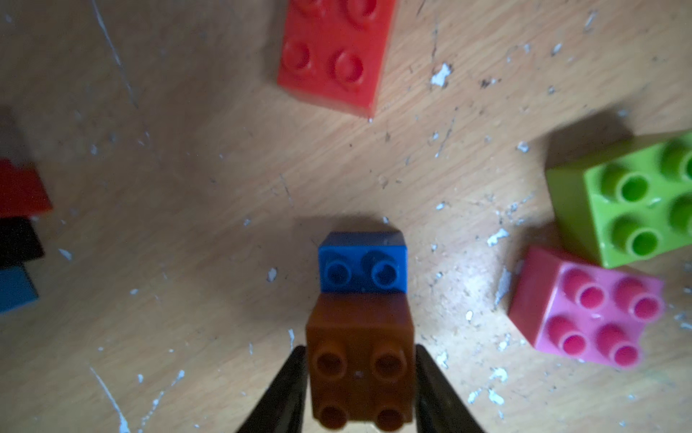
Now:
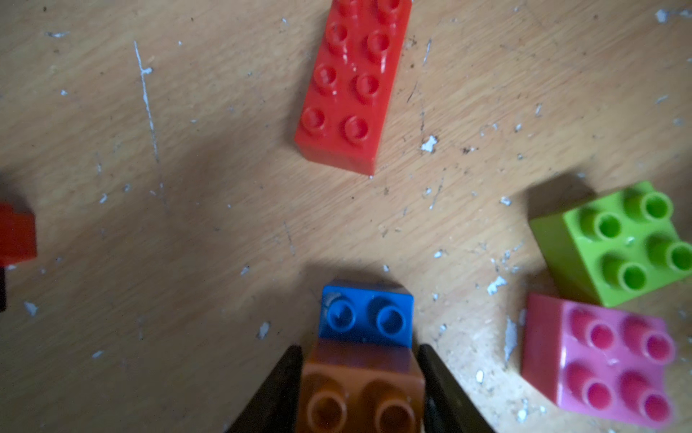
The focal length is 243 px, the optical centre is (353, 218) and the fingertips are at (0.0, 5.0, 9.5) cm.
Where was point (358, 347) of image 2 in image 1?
[356, 299]
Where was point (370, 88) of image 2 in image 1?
[366, 6]
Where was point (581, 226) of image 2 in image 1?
[601, 186]
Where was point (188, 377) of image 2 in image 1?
[213, 310]
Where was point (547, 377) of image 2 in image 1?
[531, 323]
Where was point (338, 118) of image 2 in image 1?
[326, 54]
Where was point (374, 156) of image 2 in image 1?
[372, 99]
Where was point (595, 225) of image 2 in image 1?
[618, 186]
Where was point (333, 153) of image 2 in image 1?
[323, 98]
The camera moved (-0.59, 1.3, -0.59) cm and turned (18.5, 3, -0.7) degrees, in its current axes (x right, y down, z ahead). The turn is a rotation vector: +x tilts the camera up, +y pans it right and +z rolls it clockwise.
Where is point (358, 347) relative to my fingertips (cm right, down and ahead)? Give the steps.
Match in image 1: (356, 299)
Lens distortion: small
Without the rotation = (356, 299) rotated by (-18.5, -3, 0.7) degrees = (341, 401)
Disparity in y = 401 - 347 = 54 px
Pixels from centre = 401 - 218 = 183 px
Depth = (focal length * move down - pixels from centre * move ahead) / disparity = (243 * 1.3 - 183 * (-0.59)) / 54 = (315.9 - (-107.97)) / 54 = 423.87 / 54 = 7.8 cm
Right of the camera: about 0.2 cm
Down from the camera: about 3.9 cm
From the fingertips = (right, down, depth) - fingertips = (0.2, 3.9, 7.8) - (0.0, 5.0, 9.5) = (0.2, -1.1, -1.7) cm
Is that point where the fingertips would close? maybe
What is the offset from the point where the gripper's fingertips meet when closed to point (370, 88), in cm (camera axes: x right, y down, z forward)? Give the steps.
Match in image 1: (366, 6)
Lens distortion: small
Without the rotation = (366, 6) rotated by (-18.5, -3, 0.7) degrees = (354, 117)
Disparity in y = 117 - 88 = 29 px
Pixels from centre = 117 - 218 = -101 px
Depth = (focal length * move down - pixels from centre * move ahead) / disparity = (243 * 1.3 - (-101) * (-0.59)) / 29 = (315.9 - 59.59) / 29 = 256.31 / 29 = 8.8 cm
Right of the camera: about 0.6 cm
Down from the camera: about -4.5 cm
From the fingertips = (right, down, depth) - fingertips = (0.6, -4.5, 8.8) - (0.0, 5.0, 9.5) = (0.6, -9.5, -0.7) cm
Is that point where the fingertips would close? no
